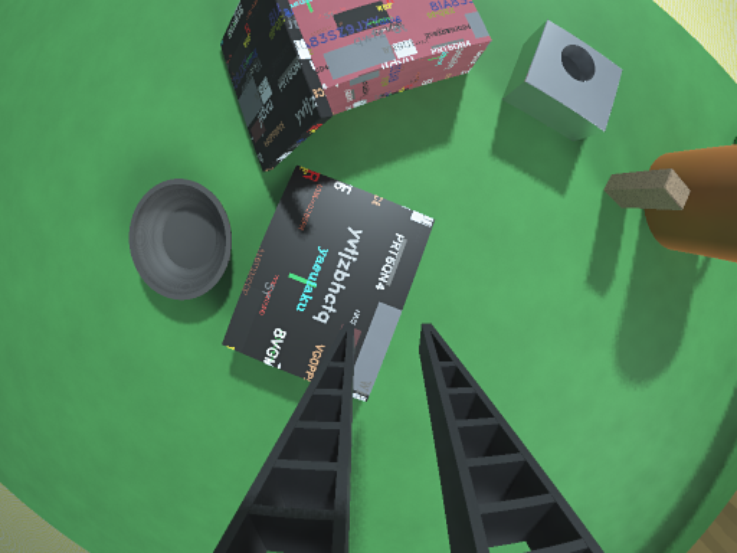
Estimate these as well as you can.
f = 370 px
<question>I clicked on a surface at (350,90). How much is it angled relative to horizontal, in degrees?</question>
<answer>90</answer>
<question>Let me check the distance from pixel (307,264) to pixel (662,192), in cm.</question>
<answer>22.9</answer>
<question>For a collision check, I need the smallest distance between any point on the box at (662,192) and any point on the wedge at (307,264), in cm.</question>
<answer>13.4</answer>
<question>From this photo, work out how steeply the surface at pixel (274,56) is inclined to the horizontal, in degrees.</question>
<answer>53</answer>
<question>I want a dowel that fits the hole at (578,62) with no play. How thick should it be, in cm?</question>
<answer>2.6</answer>
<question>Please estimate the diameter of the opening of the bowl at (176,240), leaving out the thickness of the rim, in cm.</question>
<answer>7.3</answer>
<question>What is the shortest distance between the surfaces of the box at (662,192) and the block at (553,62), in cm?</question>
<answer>4.1</answer>
